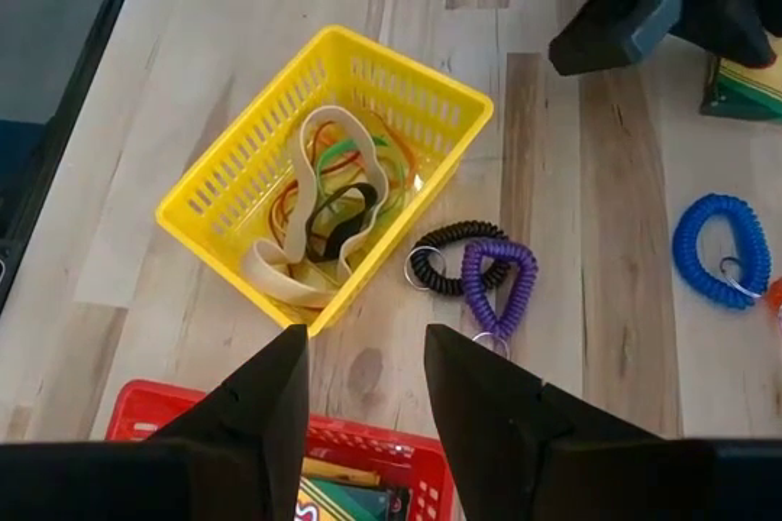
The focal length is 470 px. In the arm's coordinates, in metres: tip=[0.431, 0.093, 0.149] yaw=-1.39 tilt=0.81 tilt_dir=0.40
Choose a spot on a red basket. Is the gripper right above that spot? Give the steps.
Red basket: at (403, 456)
Spot straight below the gripper: (414, 413)
Offset right in the image ≈ -0.004 m
Offset up in the image ≈ -0.022 m
Image right, in the arm's axes = (cos(yaw), sin(yaw)) = (cos(-1.39), sin(-1.39)) = (0.180, -0.984)
Image up, in the arm's axes = (-sin(yaw), cos(yaw)) = (0.984, 0.180)
Move = offset right × image right + offset up × image up = -0.004 × (0.180, -0.984) + (-0.022) × (0.984, 0.180) = (-0.022, 0.000) m
Target = tip + move = (0.431, 0.093) + (-0.022, 0.000) = (0.409, 0.093) m
Length of the move = √((-0.022)² + 0.000²) = 0.022 m
Lined up (within 0.02 m)? 0.022 ≥ 0.02, so no
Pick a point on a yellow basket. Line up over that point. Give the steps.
Yellow basket: at (345, 71)
Spot straight below the gripper: (414, 413)
Offset right in the image ≈ -0.024 m
Offset up in the image ≈ 0.193 m
Image right, in the arm's axes = (cos(yaw), sin(yaw)) = (cos(-1.39), sin(-1.39)) = (0.180, -0.984)
Image up, in the arm's axes = (-sin(yaw), cos(yaw)) = (0.984, 0.180)
Move = offset right × image right + offset up × image up = -0.024 × (0.180, -0.984) + 0.193 × (0.984, 0.180) = (0.186, 0.058) m
Target = tip + move = (0.431, 0.093) + (0.186, 0.058) = (0.617, 0.151) m
Length of the move = √(0.186² + 0.058²) = 0.195 m
Lined up to begin with (within 0.02 m)? 0.195 ≥ 0.02, so no
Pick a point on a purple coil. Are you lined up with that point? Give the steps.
Purple coil: at (493, 248)
Spot straight below the gripper: (414, 413)
Offset right in the image ≈ 0.048 m
Offset up in the image ≈ 0.080 m
Image right, in the arm's axes = (cos(yaw), sin(yaw)) = (cos(-1.39), sin(-1.39)) = (0.180, -0.984)
Image up, in the arm's axes = (-sin(yaw), cos(yaw)) = (0.984, 0.180)
Move = offset right × image right + offset up × image up = 0.048 × (0.180, -0.984) + 0.080 × (0.984, 0.180) = (0.087, -0.033) m
Target = tip + move = (0.431, 0.093) + (0.087, -0.033) = (0.518, 0.060) m
Length of the move = √(0.087² + (-0.033)²) = 0.093 m
Lined up (within 0.02 m)? 0.093 ≥ 0.02, so no
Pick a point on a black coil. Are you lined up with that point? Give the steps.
Black coil: at (464, 230)
Spot straight below the gripper: (414, 413)
Offset right in the image ≈ 0.036 m
Offset up in the image ≈ 0.098 m
Image right, in the arm's axes = (cos(yaw), sin(yaw)) = (cos(-1.39), sin(-1.39)) = (0.180, -0.984)
Image up, in the arm's axes = (-sin(yaw), cos(yaw)) = (0.984, 0.180)
Move = offset right × image right + offset up × image up = 0.036 × (0.180, -0.984) + 0.098 × (0.984, 0.180) = (0.103, -0.018) m
Target = tip + move = (0.431, 0.093) + (0.103, -0.018) = (0.534, 0.075) m
Length of the move = √(0.103² + (-0.018)²) = 0.105 m
Lined up (within 0.02 m)? 0.105 ≥ 0.02, so no
